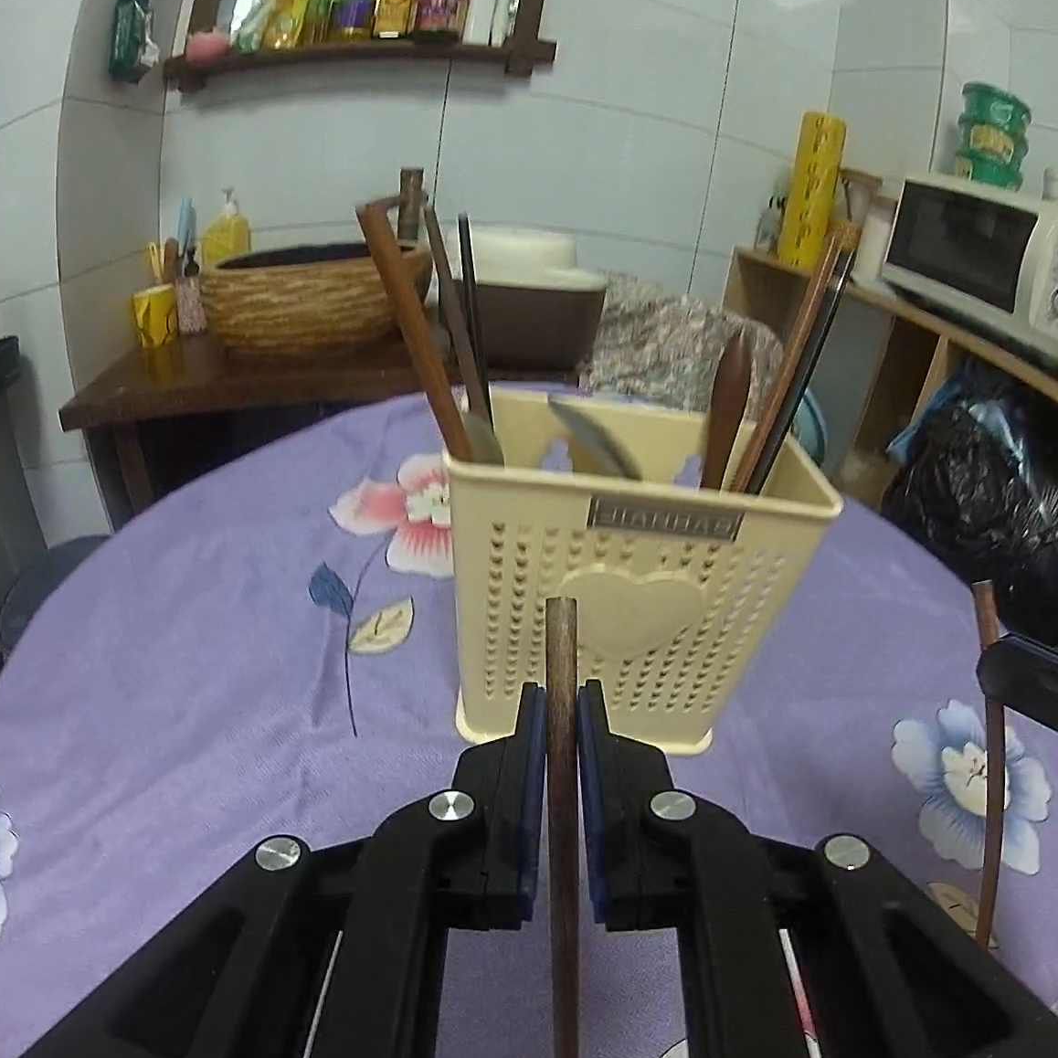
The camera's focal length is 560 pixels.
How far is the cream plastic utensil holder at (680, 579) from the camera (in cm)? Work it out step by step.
Actual span ≈ 12.9 cm
Opposite edges: (454, 563), (795, 583)
Apparent span = √((795 - 454)² + (583 - 563)²) = 342 px
Depth = focal length × actual span / apparent span = 560 × 12.9 / 342 = 21.1 cm
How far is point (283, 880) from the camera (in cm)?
5.9
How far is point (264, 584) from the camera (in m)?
0.326
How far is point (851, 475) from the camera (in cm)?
104.1
